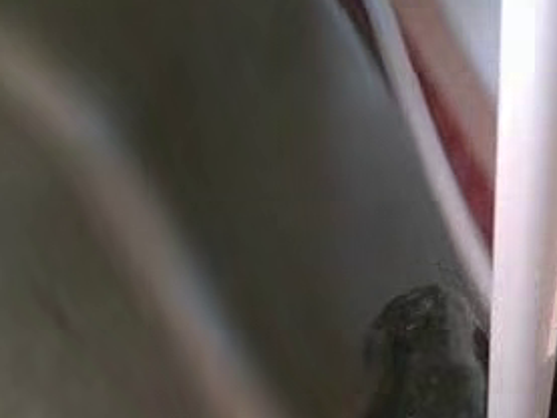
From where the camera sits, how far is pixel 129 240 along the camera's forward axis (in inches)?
14.21

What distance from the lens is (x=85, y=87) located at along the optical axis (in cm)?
36.1

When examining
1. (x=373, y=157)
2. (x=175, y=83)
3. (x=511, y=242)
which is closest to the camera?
(x=511, y=242)

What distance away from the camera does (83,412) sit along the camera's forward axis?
31.8 centimetres

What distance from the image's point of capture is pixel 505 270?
0.062 m

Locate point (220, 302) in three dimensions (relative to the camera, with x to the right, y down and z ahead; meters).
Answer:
(-0.025, 0.040, 0.353)

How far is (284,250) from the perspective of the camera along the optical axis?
0.332 m

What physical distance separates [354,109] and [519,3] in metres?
0.247

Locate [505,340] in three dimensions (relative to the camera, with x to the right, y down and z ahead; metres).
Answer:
(0.018, 0.011, 0.063)

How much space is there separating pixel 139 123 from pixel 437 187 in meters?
0.135

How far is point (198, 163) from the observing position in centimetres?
34.8

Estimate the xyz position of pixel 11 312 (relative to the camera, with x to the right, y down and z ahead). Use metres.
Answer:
(-0.099, 0.040, 0.320)

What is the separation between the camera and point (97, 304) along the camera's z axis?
347mm

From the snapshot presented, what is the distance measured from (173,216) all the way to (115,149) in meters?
0.038

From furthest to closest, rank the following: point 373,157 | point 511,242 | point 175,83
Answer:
point 175,83 → point 373,157 → point 511,242

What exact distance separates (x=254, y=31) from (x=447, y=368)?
0.269 metres

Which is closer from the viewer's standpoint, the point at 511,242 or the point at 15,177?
the point at 511,242

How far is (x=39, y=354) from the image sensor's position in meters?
0.319

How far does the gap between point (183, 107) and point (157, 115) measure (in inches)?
0.53

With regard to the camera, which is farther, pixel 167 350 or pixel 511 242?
pixel 167 350

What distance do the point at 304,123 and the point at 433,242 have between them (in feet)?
0.224

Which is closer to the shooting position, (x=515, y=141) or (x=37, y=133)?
(x=515, y=141)

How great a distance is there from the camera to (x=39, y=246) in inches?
13.50
